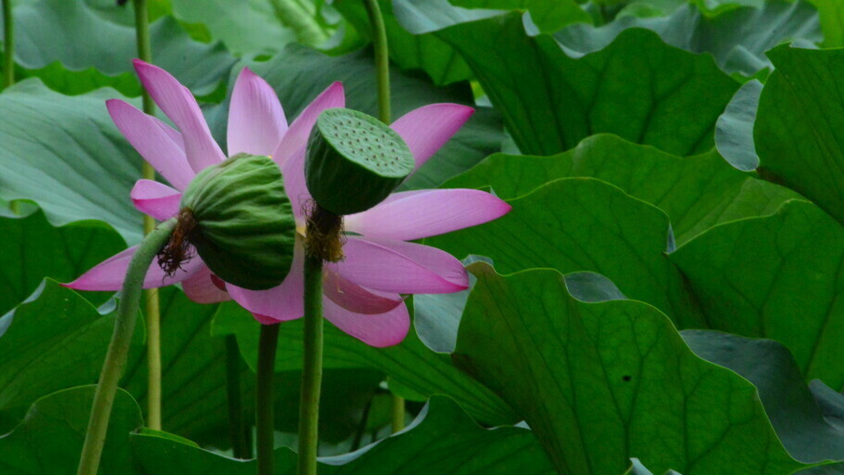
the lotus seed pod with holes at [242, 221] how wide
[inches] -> about 3.1 inches
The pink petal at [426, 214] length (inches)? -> about 4.2 inches
